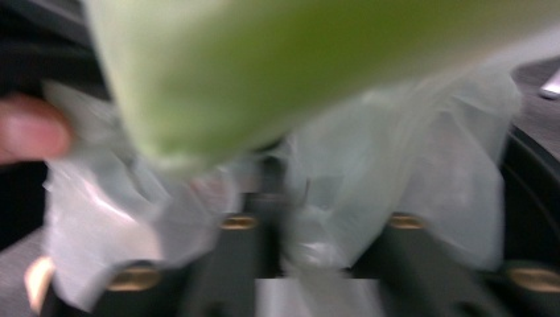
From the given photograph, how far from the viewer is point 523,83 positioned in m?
1.389

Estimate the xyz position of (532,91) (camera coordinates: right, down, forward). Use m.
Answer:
(1.197, -0.313, 1.345)

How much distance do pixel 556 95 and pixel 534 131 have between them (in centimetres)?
24.2

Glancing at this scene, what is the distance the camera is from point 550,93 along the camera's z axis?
1.289 metres

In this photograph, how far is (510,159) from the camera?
132mm

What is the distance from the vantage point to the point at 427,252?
0.211 feet

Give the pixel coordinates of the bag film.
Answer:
[344,173]

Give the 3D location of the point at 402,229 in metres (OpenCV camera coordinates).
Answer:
(0.032, 0.018, 0.073)

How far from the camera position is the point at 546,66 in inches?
56.31

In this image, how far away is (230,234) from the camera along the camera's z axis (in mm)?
71

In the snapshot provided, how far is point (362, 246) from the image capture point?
0.077 meters

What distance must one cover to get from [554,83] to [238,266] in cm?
182.1

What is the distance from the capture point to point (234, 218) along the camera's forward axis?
3.03 inches

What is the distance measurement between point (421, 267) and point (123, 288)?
0.061 metres
